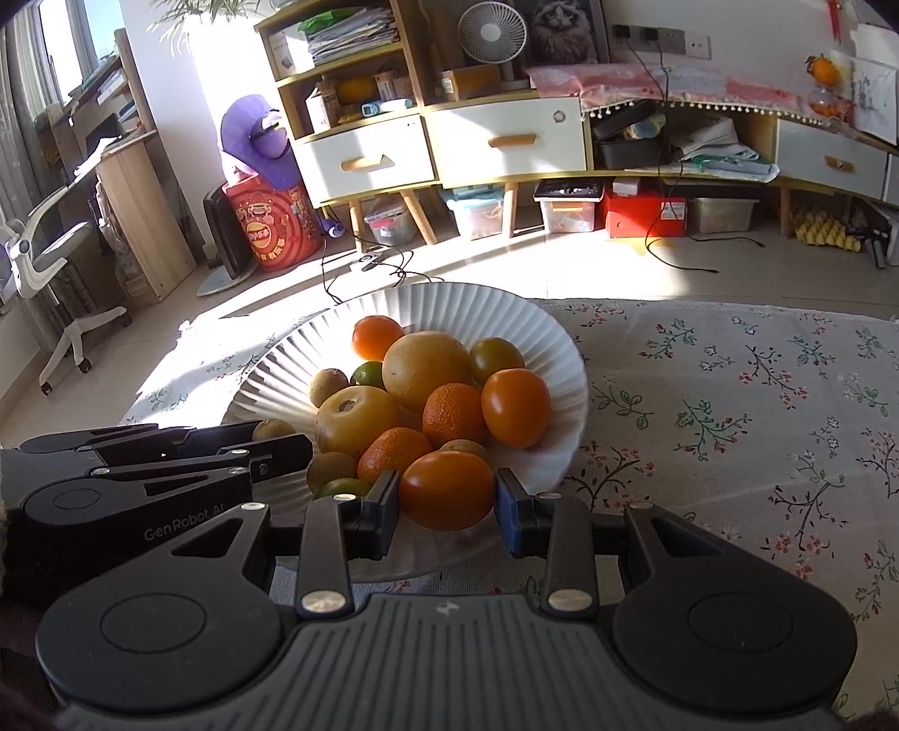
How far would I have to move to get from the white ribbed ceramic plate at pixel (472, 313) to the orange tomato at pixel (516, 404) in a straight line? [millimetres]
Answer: 106 mm or so.
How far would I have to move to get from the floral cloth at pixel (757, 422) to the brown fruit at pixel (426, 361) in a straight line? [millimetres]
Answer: 195 mm or so.
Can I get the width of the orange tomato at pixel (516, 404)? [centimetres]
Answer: I'd estimate 3.1 cm.
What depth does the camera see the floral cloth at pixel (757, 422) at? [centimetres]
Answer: Maybe 19.3 cm.
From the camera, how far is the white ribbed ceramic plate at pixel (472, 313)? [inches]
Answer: 10.6 in.
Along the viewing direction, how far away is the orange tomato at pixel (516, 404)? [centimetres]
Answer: Looks like 17.9 cm.
